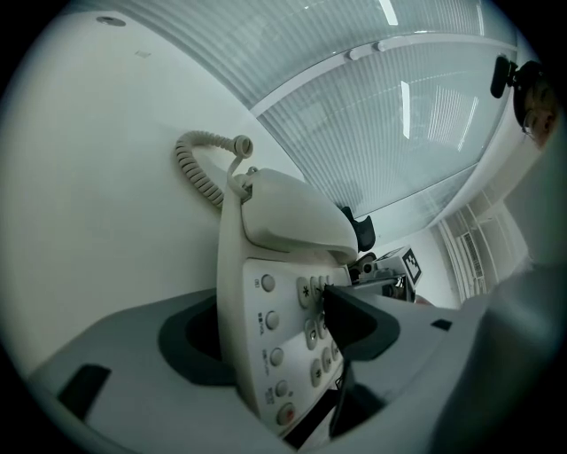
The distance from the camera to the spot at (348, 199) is 80.9 centimeters.
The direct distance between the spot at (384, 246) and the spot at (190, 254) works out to 319.4 centimeters.
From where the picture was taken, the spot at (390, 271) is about 18.0 centimeters away.
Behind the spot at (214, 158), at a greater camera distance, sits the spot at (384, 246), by 227.0 centimeters.
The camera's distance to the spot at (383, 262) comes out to 19.9 centimeters.
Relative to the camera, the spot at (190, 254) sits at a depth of 9.0 centimeters.
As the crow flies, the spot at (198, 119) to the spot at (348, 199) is 86.1 centimeters.
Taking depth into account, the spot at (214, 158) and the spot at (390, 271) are 30.5 centimeters apart.
